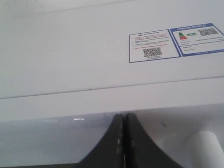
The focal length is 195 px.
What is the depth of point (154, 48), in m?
0.19
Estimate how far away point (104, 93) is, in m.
0.14
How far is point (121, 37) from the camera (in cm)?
22.2
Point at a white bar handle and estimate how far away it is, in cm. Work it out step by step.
Position in the image: (205, 148)
Endpoints: (192, 166), (223, 151)
Size in the image = sqrt((223 - 192)^2 + (166 - 151)^2) = 34 px
True size: about 2.0 cm
Depth = focal length * true size / size in the image = 195 * 2.0 / 34 = 11.5 cm
